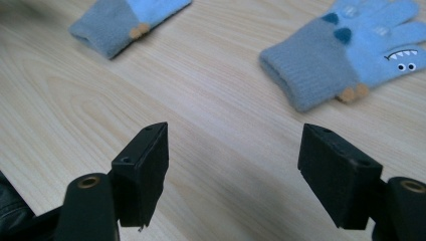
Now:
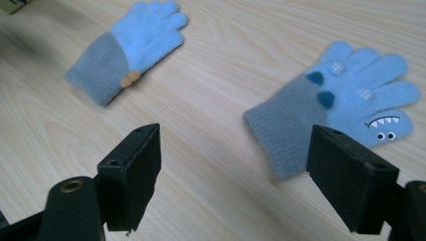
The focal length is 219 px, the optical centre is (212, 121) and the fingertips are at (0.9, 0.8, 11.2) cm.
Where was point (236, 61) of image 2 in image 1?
[247, 16]
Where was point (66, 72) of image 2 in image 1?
[72, 25]
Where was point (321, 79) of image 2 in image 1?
[336, 19]
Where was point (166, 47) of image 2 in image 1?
[175, 4]
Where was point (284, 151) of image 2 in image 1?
[307, 79]
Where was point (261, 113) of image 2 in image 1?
[279, 50]
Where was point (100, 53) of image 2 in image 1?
[107, 9]
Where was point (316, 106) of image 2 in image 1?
[333, 43]
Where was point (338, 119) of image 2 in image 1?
[356, 54]
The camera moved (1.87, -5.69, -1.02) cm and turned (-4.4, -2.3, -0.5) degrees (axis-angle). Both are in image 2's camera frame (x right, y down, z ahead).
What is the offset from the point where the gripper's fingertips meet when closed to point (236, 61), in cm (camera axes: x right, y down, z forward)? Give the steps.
Match in image 1: (247, 16)
Lens distortion: small
With the camera's turn undone = (247, 16) rotated by (4.4, 2.3, 0.5) degrees = (259, -6)
Disparity in y = -6 - 61 = -67 px
Pixels from centre = -6 - 121 = -127 px
Depth = (focal length · move down - pixels from centre · move ahead) / disparity = (219 · (-5.69) - (-127) · (-1.02)) / (-67) = (-1246.11 - 129.54) / (-67) = -1375.65 / (-67) = 20.5 cm
Right of the camera = (x - centre x) · depth / focal length = (236 - 212) · 20.5 / 219 = 2.2 cm
Down from the camera = (y - centre y) · depth / focal length = (61 - 121) · 20.5 / 219 = -5.6 cm
From the fingertips = (right, down, depth) - fingertips = (2.2, -5.6, 20.5) - (0.9, 0.8, 11.2) = (1.3, -6.4, 9.3) cm
Between the fingers? no
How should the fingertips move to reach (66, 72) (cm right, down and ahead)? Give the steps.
Match in image 1: (72, 25)
Lens distortion: small
With the camera's turn undone = (72, 25) rotated by (4.4, 2.3, 0.5) degrees = (80, 6)
Disparity in y = 6 - 72 = -66 px
Pixels from centre = 6 - 121 = -115 px
Depth = (focal length · move down - pixels from centre · move ahead) / disparity = (219 · (-5.69) - (-115) · (-1.02)) / (-66) = (-1246.11 - 117.3) / (-66) = -1363.41 / (-66) = 20.7 cm
Right of the camera = (x - centre x) · depth / focal length = (66 - 212) · 20.7 / 219 = -13.8 cm
Down from the camera = (y - centre y) · depth / focal length = (72 - 121) · 20.7 / 219 = -4.6 cm
From the fingertips = (right, down, depth) - fingertips = (-13.8, -4.6, 20.7) - (0.9, 0.8, 11.2) = (-14.7, -5.4, 9.5) cm
Between the fingers? no
